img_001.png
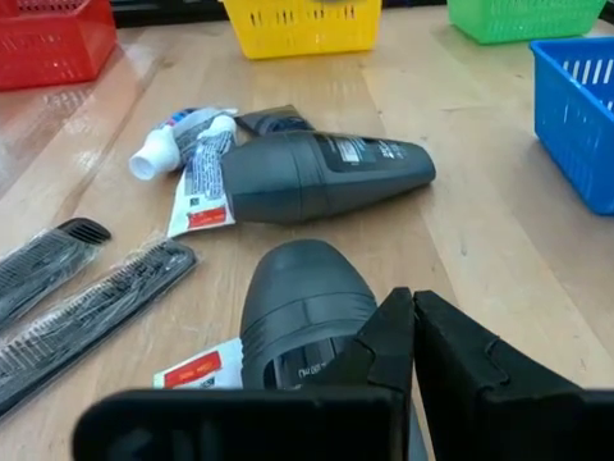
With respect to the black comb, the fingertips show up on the right side of the frame.
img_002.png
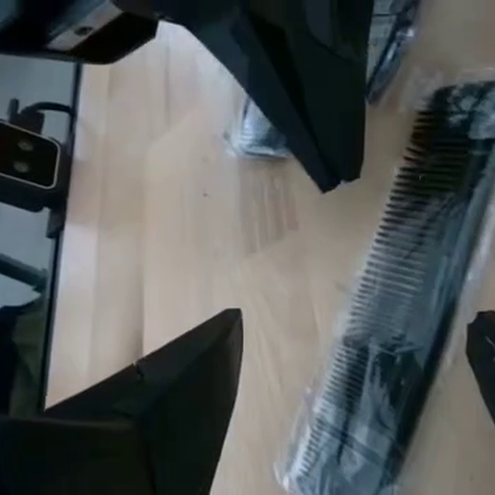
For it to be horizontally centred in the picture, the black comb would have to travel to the left.
